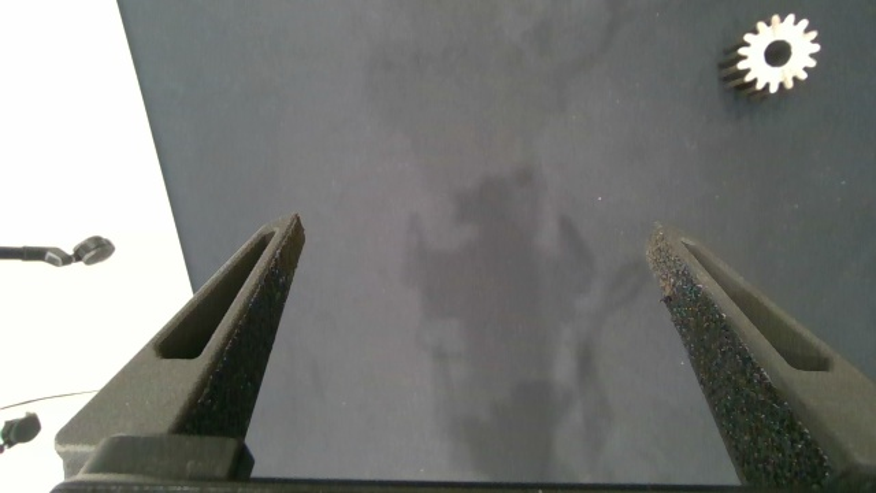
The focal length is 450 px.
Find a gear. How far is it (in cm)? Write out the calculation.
Position in the image: (771, 60)
Endpoints: (750, 33), (793, 81)
Apparent size = √((793 - 750)² + (81 - 33)²) = 64 px
Actual size ≈ 3.8 cm
Distance = focal length · actual size / apparent size = 450 · 3.8 / 64 = 26.7 cm
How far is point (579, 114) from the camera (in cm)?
29.9
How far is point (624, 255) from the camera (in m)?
0.311
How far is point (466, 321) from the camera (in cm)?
33.5
